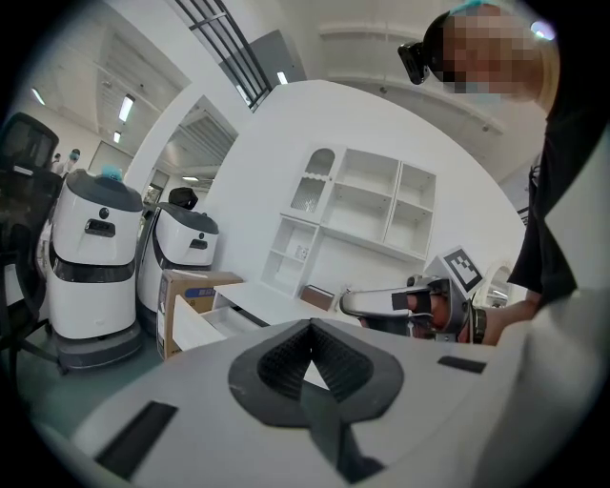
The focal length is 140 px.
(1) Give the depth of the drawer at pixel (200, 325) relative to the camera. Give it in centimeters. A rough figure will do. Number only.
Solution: 37
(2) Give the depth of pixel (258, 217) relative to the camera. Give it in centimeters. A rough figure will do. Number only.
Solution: 132
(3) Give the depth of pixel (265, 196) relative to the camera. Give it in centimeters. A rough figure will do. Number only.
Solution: 134
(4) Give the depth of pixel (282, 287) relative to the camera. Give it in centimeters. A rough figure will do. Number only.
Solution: 101
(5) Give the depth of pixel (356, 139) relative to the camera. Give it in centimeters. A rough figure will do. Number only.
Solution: 117
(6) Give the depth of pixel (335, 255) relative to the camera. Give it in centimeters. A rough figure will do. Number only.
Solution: 108
